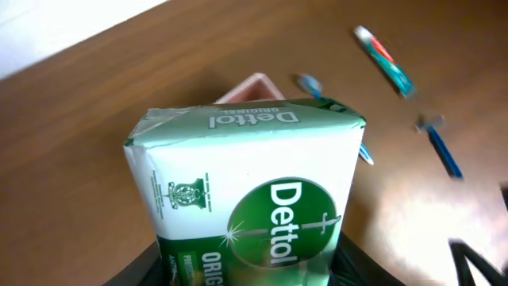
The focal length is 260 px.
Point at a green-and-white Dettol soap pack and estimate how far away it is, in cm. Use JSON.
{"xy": [247, 191], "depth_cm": 6.1}
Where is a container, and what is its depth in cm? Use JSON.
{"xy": [254, 83], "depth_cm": 36.8}
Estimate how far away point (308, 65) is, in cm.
47.1
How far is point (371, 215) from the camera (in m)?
0.432
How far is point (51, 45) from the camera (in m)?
0.429
